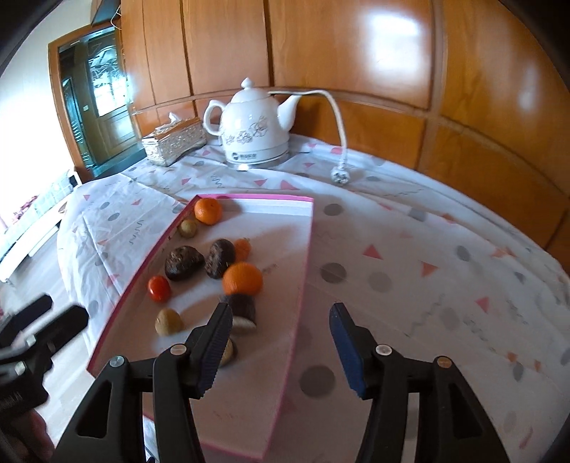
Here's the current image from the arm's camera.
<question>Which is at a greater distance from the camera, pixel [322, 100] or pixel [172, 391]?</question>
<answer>Pixel [322, 100].</answer>
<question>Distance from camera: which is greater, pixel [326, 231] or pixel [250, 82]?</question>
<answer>Pixel [250, 82].</answer>
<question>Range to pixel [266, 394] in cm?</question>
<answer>About 15.1 cm.</answer>
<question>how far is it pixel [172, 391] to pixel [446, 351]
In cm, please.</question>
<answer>About 24.3 cm.</answer>
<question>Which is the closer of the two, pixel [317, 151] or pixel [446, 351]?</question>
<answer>Pixel [446, 351].</answer>
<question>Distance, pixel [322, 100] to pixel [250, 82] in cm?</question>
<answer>About 16.3 cm.</answer>
